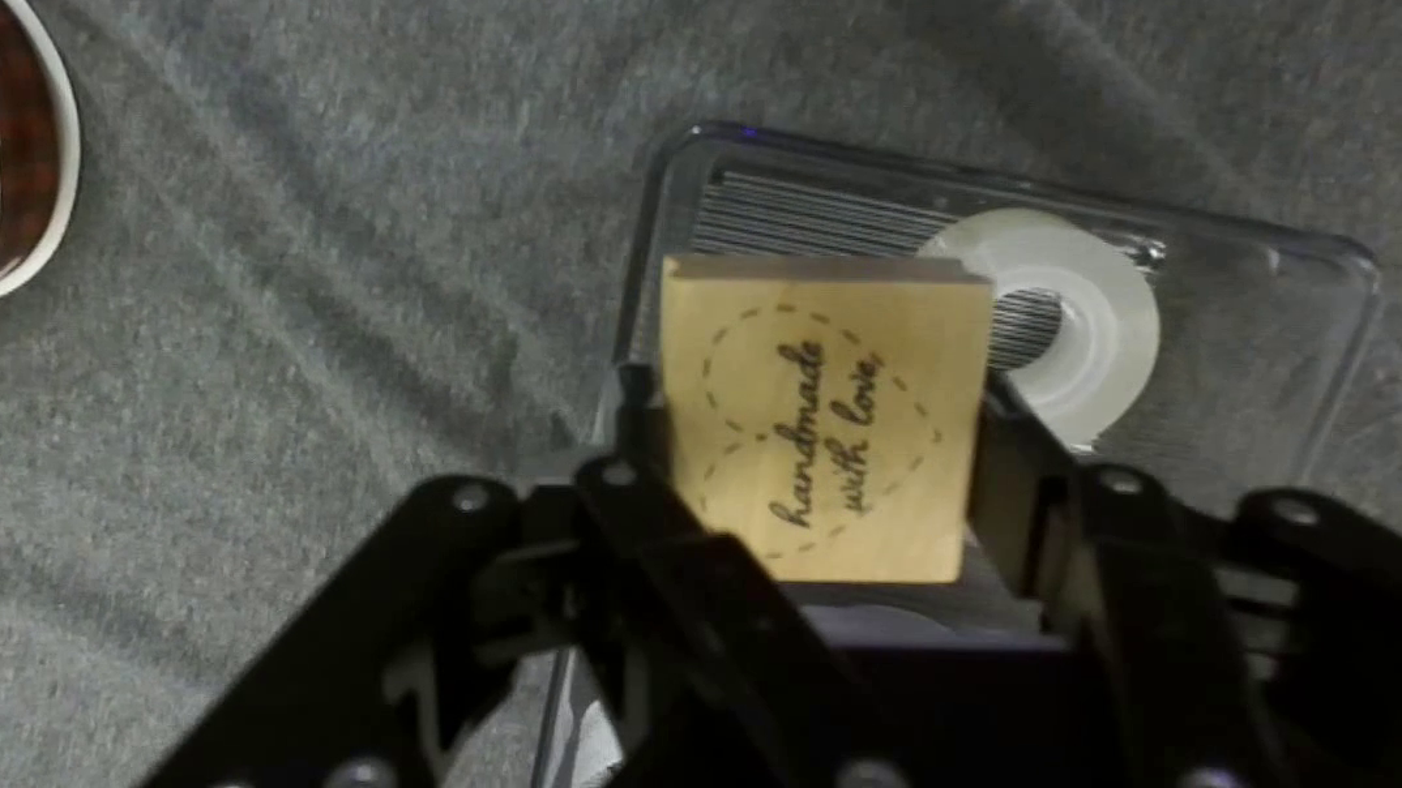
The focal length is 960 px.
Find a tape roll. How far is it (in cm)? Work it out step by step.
Location: (1016, 244)
Edges: (993, 211), (1131, 405)
Size in pixels = sqrt((1131 - 993)**2 + (405 - 211)**2) = 238 px
True size ~ 5.6 cm
Depth = focal length * true size / size in pixels = 960 * 5.6 / 238 = 22.6 cm
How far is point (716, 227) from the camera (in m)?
0.226
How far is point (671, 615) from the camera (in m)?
0.090
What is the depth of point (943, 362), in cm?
15.3
